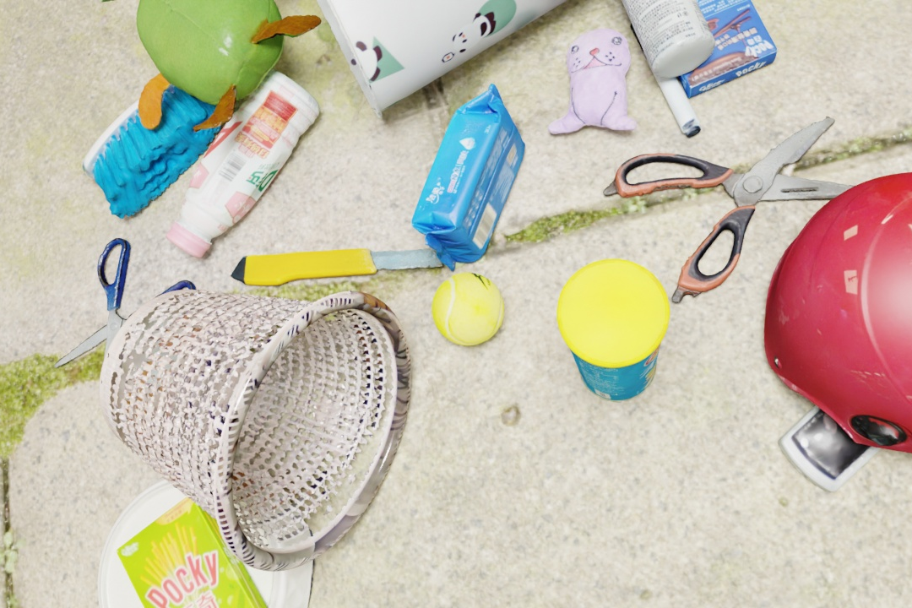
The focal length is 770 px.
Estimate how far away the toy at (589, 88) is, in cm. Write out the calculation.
Edges: (600, 28), (600, 128)
Physical size across the line of sight ≈ 9.4 cm
Apparent size = 128 - 28 = 100 px
Depth = focal length * physical size / apparent size = 770 * 9.4 / 100 = 72.4 cm
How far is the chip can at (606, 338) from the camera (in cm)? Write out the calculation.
Edges: (613, 259), (613, 400)
Physical size across the line of sight ≈ 10.7 cm
Apparent size = 400 - 259 = 141 px
Depth = focal length * physical size / apparent size = 770 * 10.7 / 141 = 58.4 cm
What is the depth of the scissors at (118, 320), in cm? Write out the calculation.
Edges: (54, 367), (191, 281)
Physical size across the line of sight ≈ 16.5 cm
Apparent size = sqrt((191 - 54)^2 + (367 - 281)^2) = 162 px
Depth = focal length * physical size / apparent size = 770 * 16.5 / 162 = 78.4 cm
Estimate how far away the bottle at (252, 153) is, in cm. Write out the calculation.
Edges: (297, 84), (180, 249)
Physical size across the line of sight ≈ 20.2 cm
Apparent size = sqrt((297 - 180)^2 + (249 - 84)^2) = 202 px
Depth = focal length * physical size / apparent size = 770 * 20.2 / 202 = 77.0 cm
